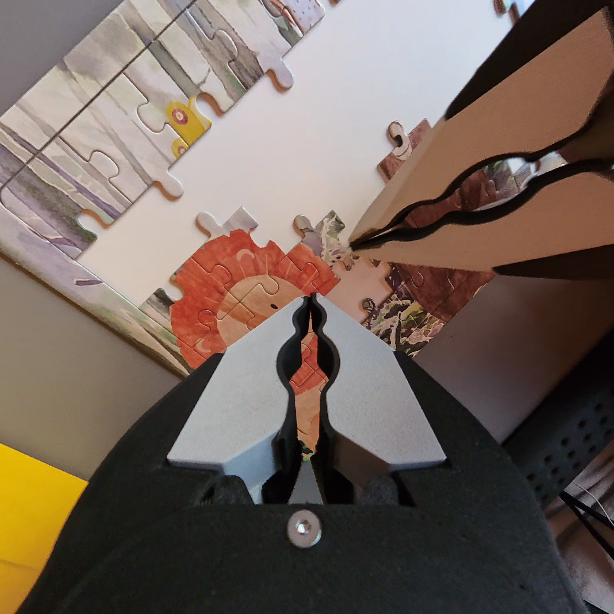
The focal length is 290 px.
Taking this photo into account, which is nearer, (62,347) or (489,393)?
(62,347)

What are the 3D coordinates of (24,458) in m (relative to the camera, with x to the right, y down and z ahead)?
(-0.133, 0.073, 0.138)

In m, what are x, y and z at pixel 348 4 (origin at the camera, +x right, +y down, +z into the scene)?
(0.018, -0.131, 0.137)

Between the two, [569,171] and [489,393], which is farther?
[489,393]

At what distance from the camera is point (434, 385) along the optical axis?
0.081m

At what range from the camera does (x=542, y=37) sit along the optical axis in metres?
0.085

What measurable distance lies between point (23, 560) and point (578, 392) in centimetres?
37.0

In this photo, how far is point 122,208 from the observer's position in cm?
12.9

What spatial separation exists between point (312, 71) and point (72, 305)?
5.87 inches

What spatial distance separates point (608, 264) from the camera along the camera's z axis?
9.5 centimetres

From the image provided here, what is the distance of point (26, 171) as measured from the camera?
0.118 m

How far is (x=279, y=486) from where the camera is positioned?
0.622 ft

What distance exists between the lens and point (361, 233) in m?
0.145

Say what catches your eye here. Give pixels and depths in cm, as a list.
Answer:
- yellow sheet [8,504]: 11.6 cm
- orange-maned lion [228,277]: 14.9 cm
- grey table [38,353]: 13.3 cm

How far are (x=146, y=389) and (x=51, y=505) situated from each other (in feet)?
0.197

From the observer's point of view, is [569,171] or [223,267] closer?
[569,171]

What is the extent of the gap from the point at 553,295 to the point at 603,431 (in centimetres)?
15.7

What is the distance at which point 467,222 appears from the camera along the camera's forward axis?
11.5 cm
